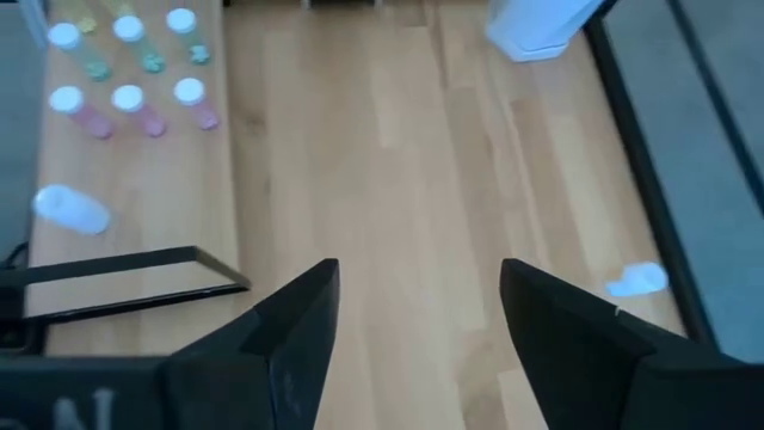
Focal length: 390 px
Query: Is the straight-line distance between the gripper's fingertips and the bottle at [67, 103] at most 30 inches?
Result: Yes.
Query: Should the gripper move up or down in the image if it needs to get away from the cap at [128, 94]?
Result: Down.
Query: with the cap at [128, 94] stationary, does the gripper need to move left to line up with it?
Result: Yes.
